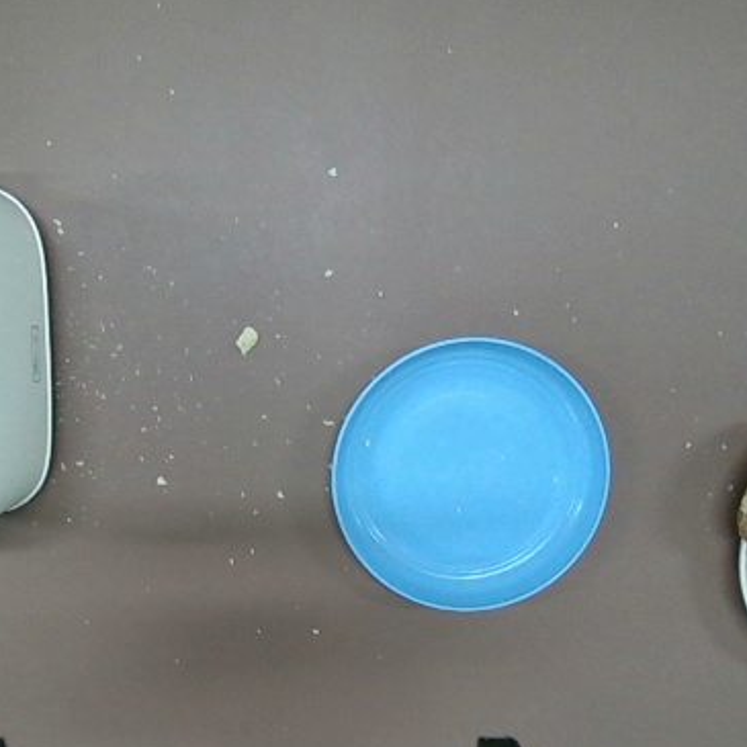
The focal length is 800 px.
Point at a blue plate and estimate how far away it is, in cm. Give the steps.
Position in the image: (473, 461)
Edge pixels: (372, 573), (570, 374)
Size in the image = sqrt((570 - 372)^2 + (573 - 374)^2) = 281 px
Real size: about 19.9 cm
Distance = focal length * real size / size in the image = 800 * 19.9 / 281 = 56.7 cm
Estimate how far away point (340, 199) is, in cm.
55.8
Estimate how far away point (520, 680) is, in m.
0.61
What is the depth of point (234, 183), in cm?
55.7
